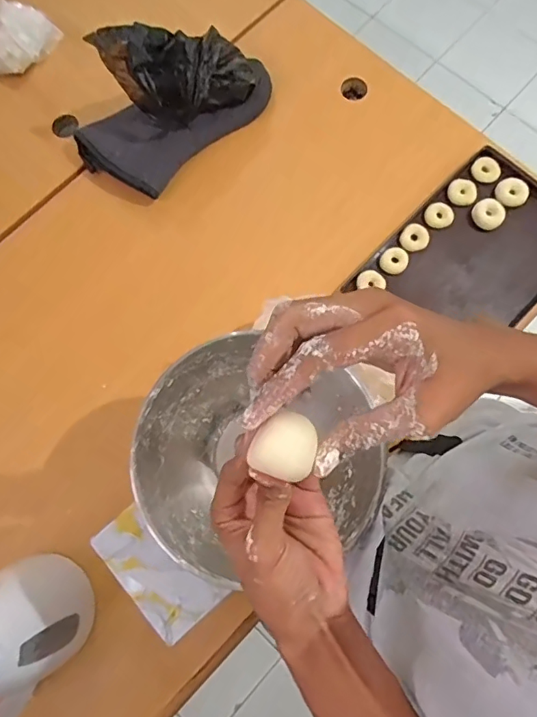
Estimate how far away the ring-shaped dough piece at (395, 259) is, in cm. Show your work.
Endpoints: (378, 261), (408, 261)
Actual size ≈ 5.0 cm
Apparent size = 408 - 378 = 30 px
Focal length ≈ 490 px
Distance = focal length × actual size / apparent size = 490 × 5.0 / 30 = 81.7 cm
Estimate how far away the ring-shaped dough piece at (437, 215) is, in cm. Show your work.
Endpoints: (423, 215), (454, 215)
Actual size ≈ 5.2 cm
Apparent size = 454 - 423 = 31 px
Distance = focal length × actual size / apparent size = 490 × 5.2 / 31 = 82.2 cm
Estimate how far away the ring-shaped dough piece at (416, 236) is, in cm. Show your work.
Endpoints: (398, 238), (429, 238)
Actual size ≈ 5.2 cm
Apparent size = 429 - 398 = 31 px
Distance = focal length × actual size / apparent size = 490 × 5.2 / 31 = 82.2 cm
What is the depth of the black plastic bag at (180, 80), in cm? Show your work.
Endpoints: (104, 66), (255, 74)
Actual size ≈ 23.6 cm
Apparent size = √((255 - 104)² + (74 - 66)²) = 151 px
Distance = focal length × actual size / apparent size = 490 × 23.6 / 151 = 76.6 cm
